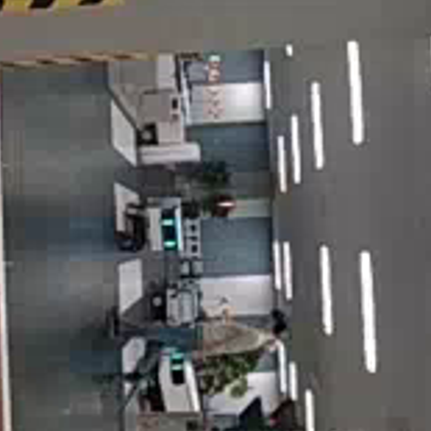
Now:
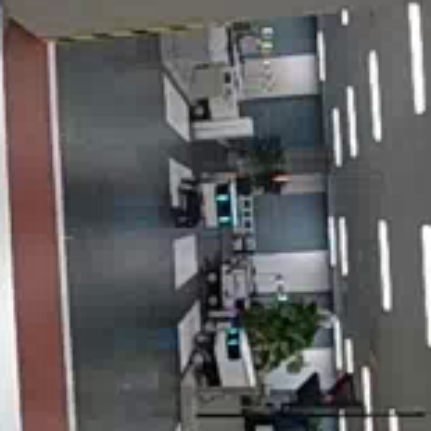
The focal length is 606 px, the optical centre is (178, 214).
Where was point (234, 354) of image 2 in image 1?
[179, 379]
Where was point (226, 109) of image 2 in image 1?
[173, 135]
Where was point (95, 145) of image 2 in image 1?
[39, 168]
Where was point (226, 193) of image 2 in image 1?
[172, 217]
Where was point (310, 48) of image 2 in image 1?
[256, 76]
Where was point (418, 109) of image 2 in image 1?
[356, 140]
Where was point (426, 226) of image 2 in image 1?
[364, 252]
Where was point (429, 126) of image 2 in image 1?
[366, 156]
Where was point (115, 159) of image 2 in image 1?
[59, 183]
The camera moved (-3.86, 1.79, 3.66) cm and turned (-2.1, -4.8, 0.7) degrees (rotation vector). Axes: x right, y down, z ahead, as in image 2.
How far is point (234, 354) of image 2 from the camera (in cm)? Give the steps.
Match in image 1: (179, 379)
Lens distortion: small
Without the rotation = (179, 379) rotated by (2.1, 4.8, -0.7) degrees = (232, 356)
Disparity in x = 232 - 234 = -2 px, too small to triangulate
Estimated depth: about 727.3 cm
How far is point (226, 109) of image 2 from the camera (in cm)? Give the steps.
Match in image 1: (173, 135)
Lens distortion: small
Without the rotation = (173, 135) rotated by (2.1, 4.8, -0.7) degrees = (223, 112)
Disparity in x = 223 - 226 = -3 px, too small to triangulate
Estimated depth: about 890.8 cm
